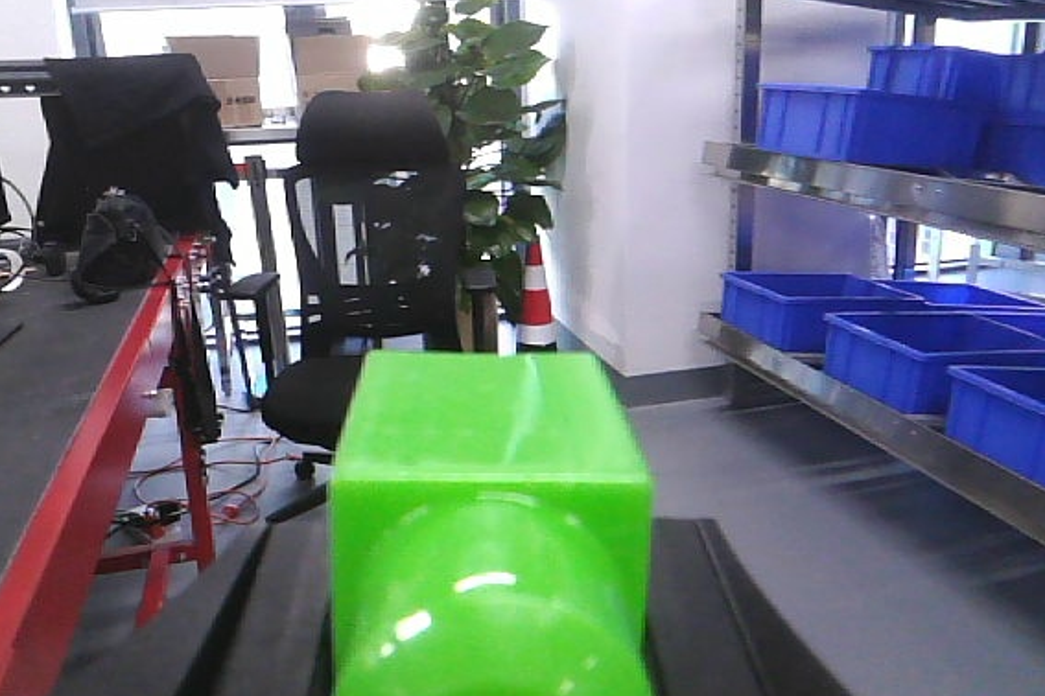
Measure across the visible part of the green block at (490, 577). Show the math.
Physical size ≈ 3.0 cm
Edge pixels: (330, 577), (647, 577)
Apparent size = 647 - 330 = 317 px
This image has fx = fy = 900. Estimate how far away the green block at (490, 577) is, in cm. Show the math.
Distance from the camera = focal length · physical size / apparent size = 900 · 3.0 / 317 = 8.5 cm
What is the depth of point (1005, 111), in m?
2.11
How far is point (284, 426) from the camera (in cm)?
201.4
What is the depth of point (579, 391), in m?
0.11
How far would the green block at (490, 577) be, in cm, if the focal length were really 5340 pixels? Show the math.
Distance from the camera = focal length · physical size / apparent size = 5340 · 3.0 / 317 = 50.5 cm
